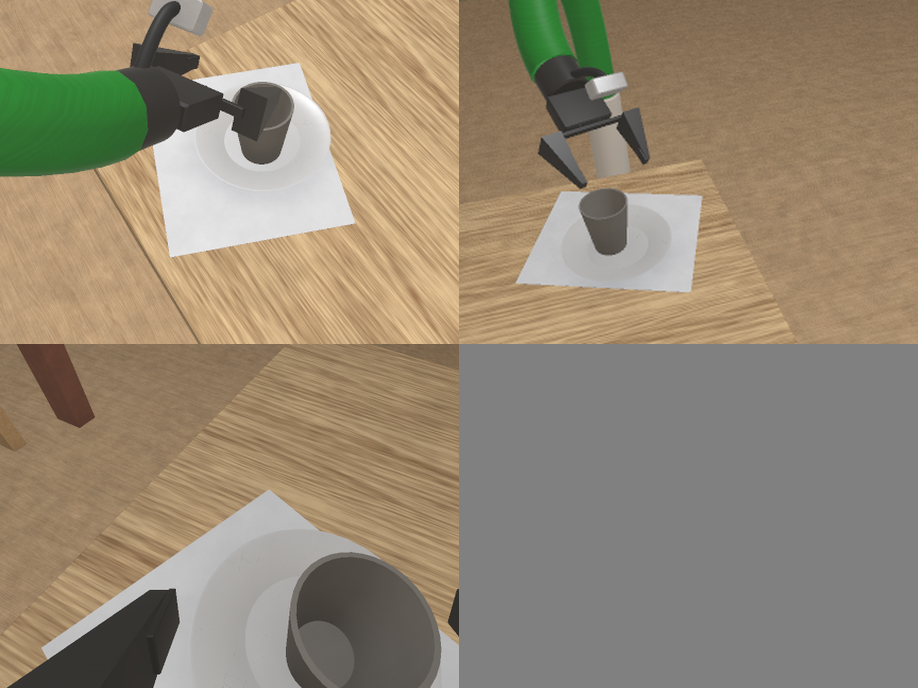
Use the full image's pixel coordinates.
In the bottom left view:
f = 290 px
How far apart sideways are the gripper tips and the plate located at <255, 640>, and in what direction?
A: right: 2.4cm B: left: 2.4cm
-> B
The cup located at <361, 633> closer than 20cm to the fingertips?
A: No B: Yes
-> B
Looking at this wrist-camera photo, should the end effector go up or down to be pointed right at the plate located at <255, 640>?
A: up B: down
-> B
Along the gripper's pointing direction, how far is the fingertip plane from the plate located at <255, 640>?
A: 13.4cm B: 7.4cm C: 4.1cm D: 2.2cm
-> B
